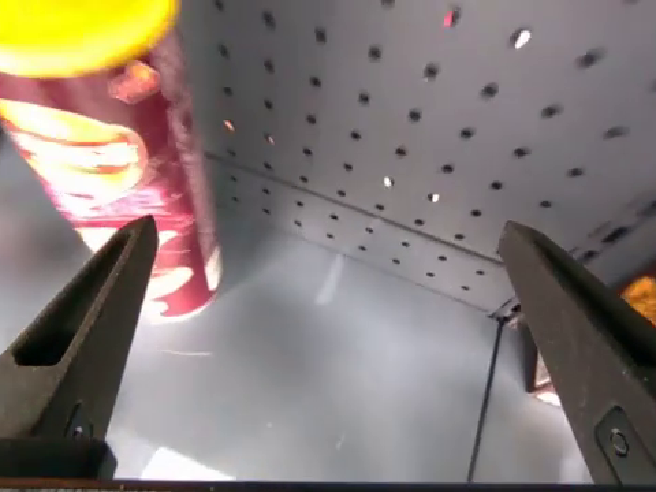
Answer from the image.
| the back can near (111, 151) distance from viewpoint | 158 millimeters |
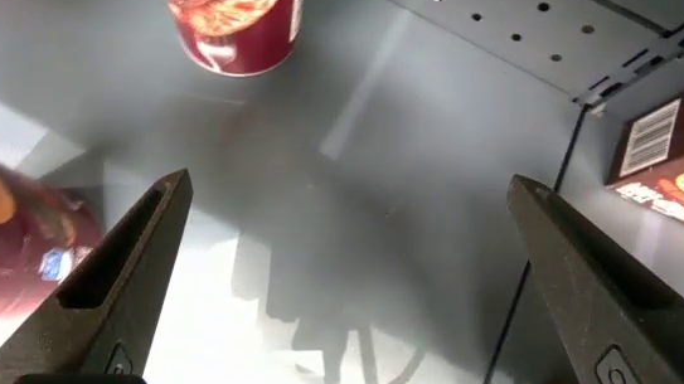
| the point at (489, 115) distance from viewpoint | 248 millimeters |
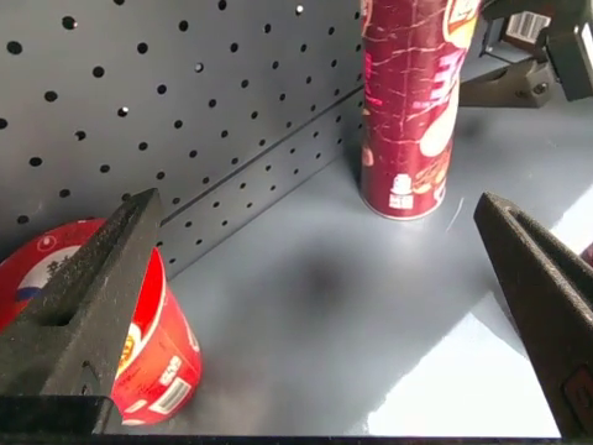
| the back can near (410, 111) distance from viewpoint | 226 millimeters |
